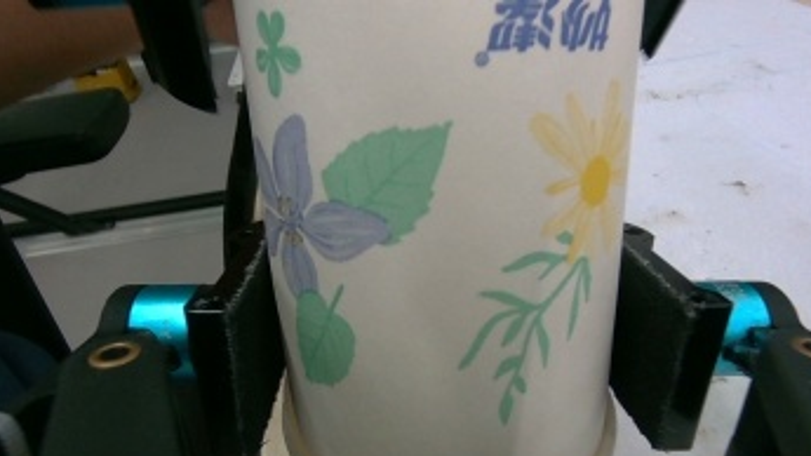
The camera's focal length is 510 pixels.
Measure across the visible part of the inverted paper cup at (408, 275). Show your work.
Actual size ≈ 5.6 cm
Opposite edges: (271, 275), (619, 275)
Size in pixels = 619 − 271 = 348 px
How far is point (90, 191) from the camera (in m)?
1.960
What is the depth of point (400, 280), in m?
0.072
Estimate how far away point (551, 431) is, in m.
0.081
